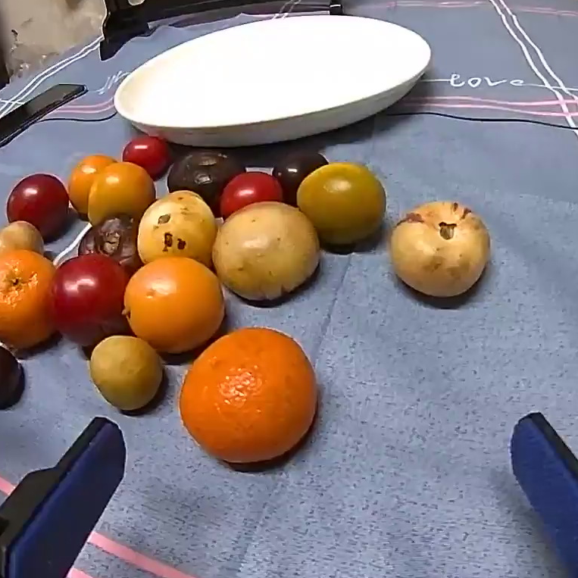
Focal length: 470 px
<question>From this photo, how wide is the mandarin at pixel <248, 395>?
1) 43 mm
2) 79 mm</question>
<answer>1)</answer>
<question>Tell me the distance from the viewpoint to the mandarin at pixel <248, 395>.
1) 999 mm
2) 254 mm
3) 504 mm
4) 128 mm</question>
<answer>4)</answer>
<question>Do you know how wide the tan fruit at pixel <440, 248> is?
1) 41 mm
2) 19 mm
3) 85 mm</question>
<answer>1)</answer>
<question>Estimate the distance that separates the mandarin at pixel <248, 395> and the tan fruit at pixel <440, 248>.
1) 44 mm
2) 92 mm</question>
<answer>2)</answer>
